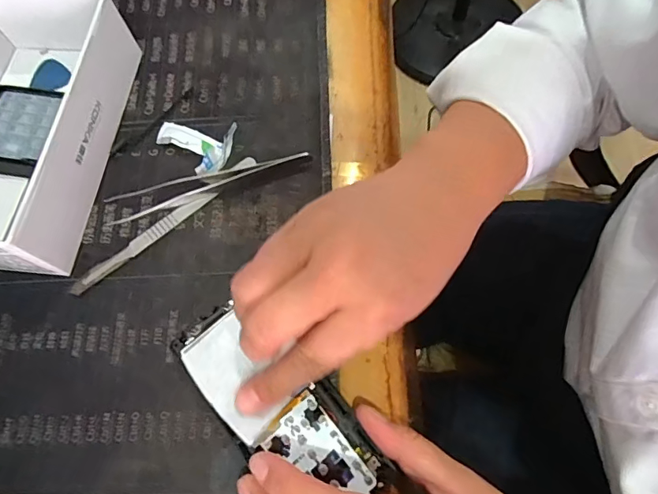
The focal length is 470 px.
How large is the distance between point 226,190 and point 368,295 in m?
0.141

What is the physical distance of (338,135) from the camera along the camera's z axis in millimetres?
316

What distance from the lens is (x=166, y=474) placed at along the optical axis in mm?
246

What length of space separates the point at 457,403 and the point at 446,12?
1078 millimetres

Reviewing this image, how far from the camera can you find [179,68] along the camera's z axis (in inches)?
13.31

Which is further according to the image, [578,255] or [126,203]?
[578,255]

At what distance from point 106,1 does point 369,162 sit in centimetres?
19.7

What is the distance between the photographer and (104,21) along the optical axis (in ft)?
1.024

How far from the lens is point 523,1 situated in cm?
135.1

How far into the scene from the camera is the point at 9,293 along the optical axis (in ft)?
0.933

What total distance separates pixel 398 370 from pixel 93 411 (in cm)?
16.8

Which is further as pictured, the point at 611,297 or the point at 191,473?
the point at 611,297

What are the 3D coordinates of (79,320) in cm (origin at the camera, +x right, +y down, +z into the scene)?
(-14.5, 4.3, 27.6)

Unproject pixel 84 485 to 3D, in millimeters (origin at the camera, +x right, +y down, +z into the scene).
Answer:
(-126, 123, 245)

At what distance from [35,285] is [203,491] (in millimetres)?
157

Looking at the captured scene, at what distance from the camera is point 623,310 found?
0.271 metres

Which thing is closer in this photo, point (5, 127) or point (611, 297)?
point (611, 297)

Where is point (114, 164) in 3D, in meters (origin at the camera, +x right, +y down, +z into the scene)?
(-0.142, -0.054, 0.313)

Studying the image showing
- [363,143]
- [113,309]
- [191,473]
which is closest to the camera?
[191,473]

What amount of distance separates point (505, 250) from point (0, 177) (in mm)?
476

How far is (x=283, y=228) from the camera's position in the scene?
233mm

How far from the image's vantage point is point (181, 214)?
0.297 meters

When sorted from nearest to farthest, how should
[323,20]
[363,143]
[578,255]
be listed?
[363,143]
[323,20]
[578,255]
